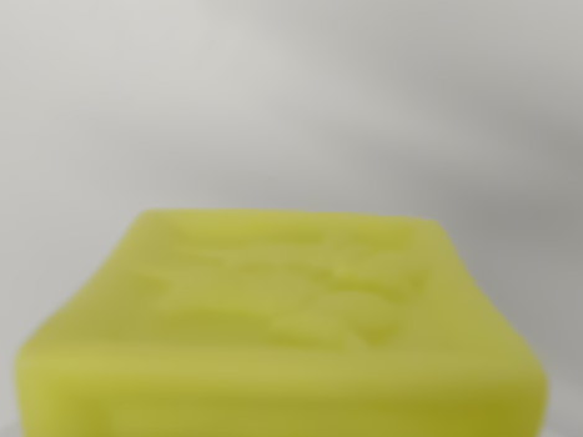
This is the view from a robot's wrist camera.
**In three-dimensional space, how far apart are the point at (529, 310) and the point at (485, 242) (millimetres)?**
41 millimeters

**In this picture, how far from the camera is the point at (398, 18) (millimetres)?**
257 millimeters

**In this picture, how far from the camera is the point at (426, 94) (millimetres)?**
267 millimeters

